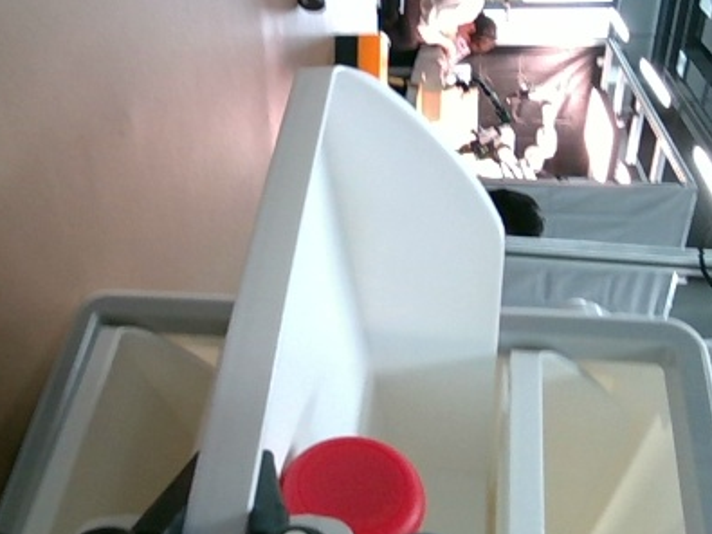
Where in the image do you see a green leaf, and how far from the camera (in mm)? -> I can't spot any green leaf.
